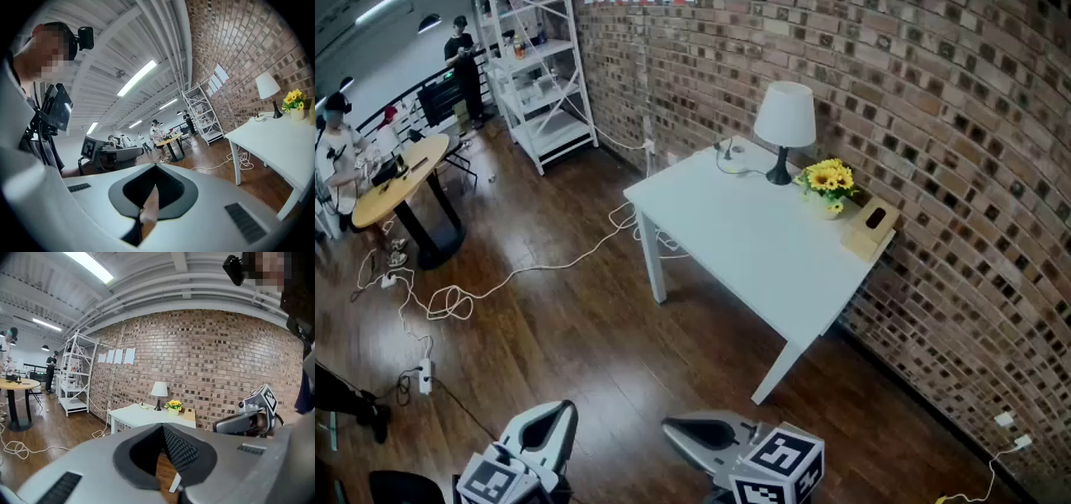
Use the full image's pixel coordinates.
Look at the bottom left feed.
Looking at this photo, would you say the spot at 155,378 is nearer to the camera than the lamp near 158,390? Nope.
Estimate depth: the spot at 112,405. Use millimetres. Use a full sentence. Along the camera's viewing axis, the spot at 112,405 is 1542 millimetres out.
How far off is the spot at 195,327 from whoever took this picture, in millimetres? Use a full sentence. The camera is separated from the spot at 195,327 by 1104 millimetres.
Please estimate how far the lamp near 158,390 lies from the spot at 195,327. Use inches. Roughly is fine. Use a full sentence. As the crow flies, the lamp near 158,390 to the spot at 195,327 is 41 inches.
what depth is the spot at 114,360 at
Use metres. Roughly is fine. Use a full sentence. The spot at 114,360 is at a depth of 1.62 metres.
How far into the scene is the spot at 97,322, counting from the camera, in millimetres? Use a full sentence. The camera sees the spot at 97,322 at a depth of 2223 millimetres.
